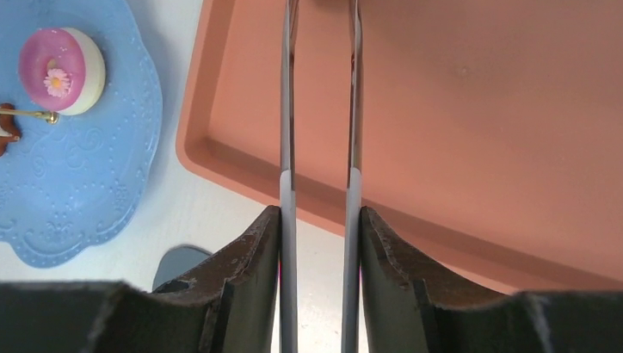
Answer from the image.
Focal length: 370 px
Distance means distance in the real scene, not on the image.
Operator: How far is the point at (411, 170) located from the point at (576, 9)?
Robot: 124 mm.
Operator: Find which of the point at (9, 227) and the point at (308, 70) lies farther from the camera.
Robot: The point at (9, 227).
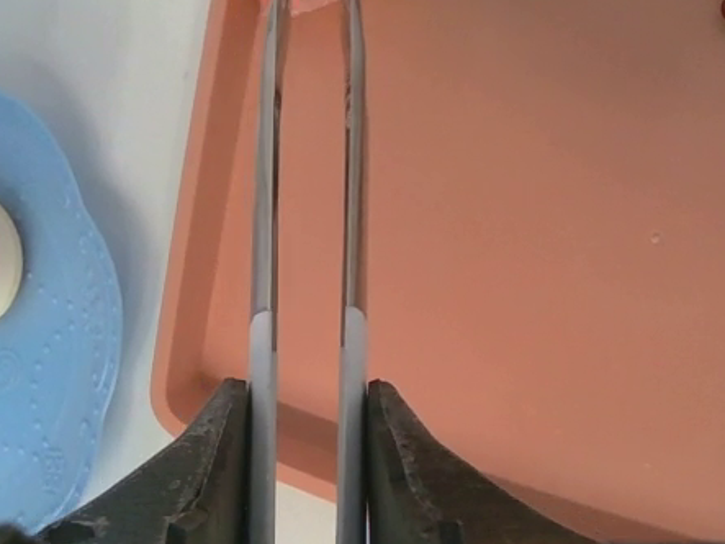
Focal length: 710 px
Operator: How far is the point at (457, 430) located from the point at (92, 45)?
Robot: 240 mm.
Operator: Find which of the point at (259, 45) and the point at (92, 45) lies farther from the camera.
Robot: The point at (92, 45).
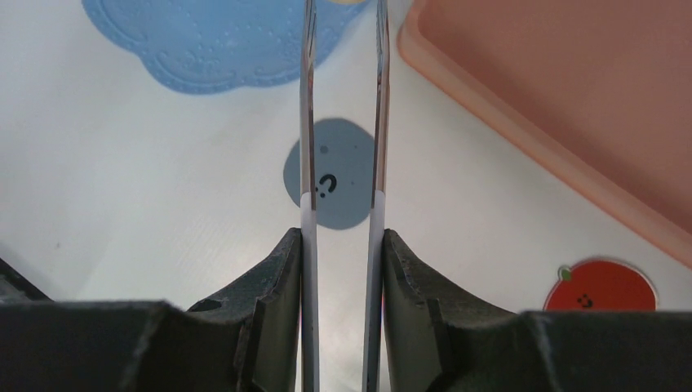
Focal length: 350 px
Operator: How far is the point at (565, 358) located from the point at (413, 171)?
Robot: 258 mm.
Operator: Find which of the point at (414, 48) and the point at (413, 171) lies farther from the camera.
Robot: The point at (413, 171).
